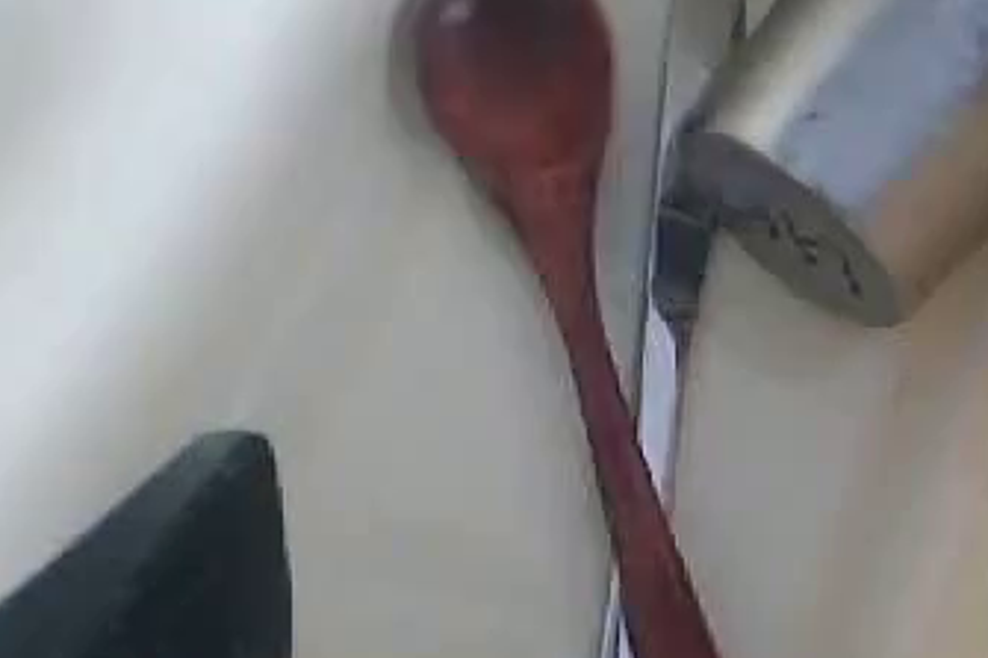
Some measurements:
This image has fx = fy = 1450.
(1) What is the forward (approach-axis) distance from the jaw tips to the dark wooden spoon seen at (514, 30)? (in centimeters)
Solution: 19.3 centimeters
(2) does the tool need to go right to center on the dark wooden spoon seen at (514, 30)
True or false?
Solution: false
